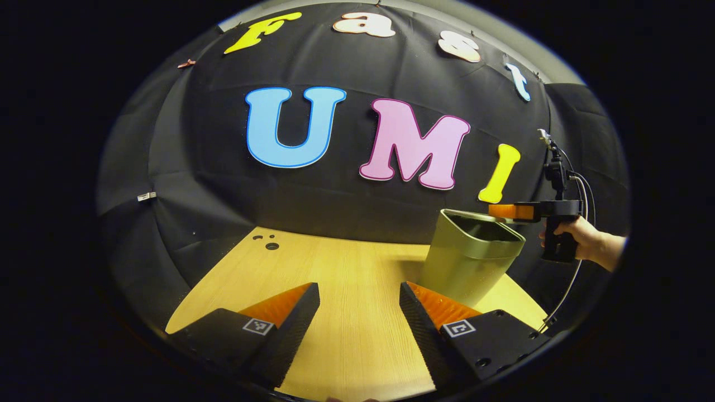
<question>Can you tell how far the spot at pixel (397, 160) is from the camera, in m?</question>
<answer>The spot at pixel (397, 160) sits about 0.515 metres away.</answer>
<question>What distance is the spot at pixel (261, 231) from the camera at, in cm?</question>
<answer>Looks like 66.7 centimetres.</answer>
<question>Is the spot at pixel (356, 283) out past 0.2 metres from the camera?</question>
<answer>Yes</answer>
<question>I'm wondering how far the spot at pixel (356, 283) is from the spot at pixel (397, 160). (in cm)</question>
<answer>It's about 43.3 centimetres.</answer>
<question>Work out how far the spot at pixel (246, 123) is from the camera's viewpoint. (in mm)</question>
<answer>Somewhere near 414 millimetres.</answer>
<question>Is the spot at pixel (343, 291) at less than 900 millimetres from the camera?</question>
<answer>Yes</answer>
